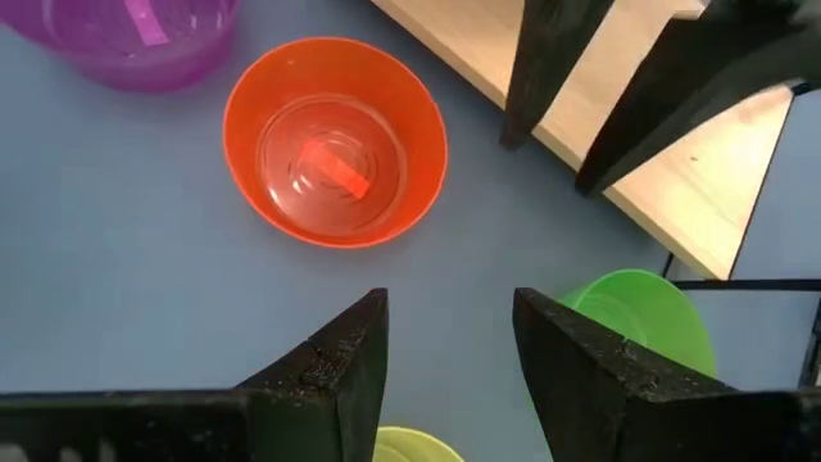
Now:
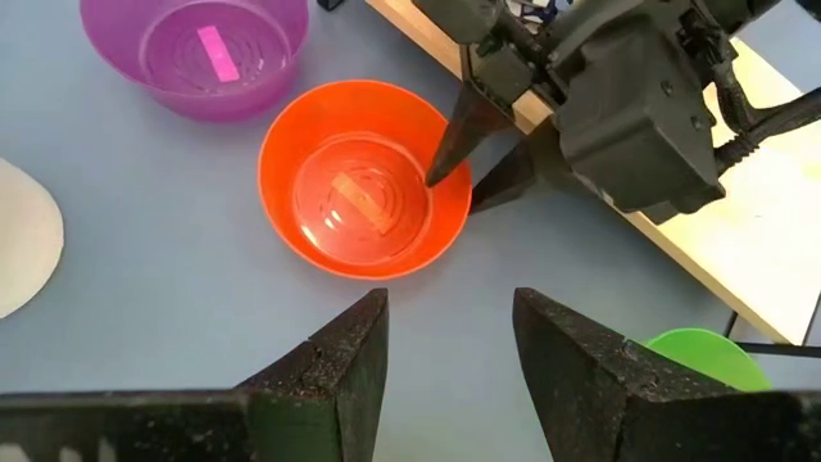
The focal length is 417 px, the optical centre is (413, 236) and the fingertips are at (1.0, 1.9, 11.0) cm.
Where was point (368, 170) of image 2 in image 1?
[339, 134]
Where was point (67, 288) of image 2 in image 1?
out of view
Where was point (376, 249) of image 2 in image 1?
[352, 216]
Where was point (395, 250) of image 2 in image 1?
[372, 217]
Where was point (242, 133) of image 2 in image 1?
[182, 102]
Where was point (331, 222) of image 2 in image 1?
[302, 190]
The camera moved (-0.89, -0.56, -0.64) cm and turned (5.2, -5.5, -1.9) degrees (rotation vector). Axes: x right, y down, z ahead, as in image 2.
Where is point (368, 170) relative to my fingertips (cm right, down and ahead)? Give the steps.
Match in image 1: (339, 134)
Lens distortion: too large to triangulate
Depth by eye: about 26.5 cm
Right of the camera = (x - centre x) * depth / focal length = (368 - 413) * 26.5 / 417 = -2.9 cm
Down from the camera = (y - centre y) * depth / focal length = (170 - 236) * 26.5 / 417 = -4.2 cm
From the fingertips = (right, down, depth) - fingertips = (-2.9, -4.2, 26.5) - (1.0, 1.9, 11.0) = (-3.9, -6.1, 15.5) cm
Would closing now pinch that exact spot? no
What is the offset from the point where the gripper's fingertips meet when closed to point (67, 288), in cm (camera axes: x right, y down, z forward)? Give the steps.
Match in image 1: out of view, so can't triangulate
Depth by eye: about 22.0 cm
Right of the camera: about -18.6 cm
Down from the camera: about 2.8 cm
From the fingertips = (right, down, depth) - fingertips = (-18.6, 2.8, 22.0) - (1.0, 1.9, 11.0) = (-19.6, 0.9, 11.0) cm
Would closing now pinch that exact spot? no
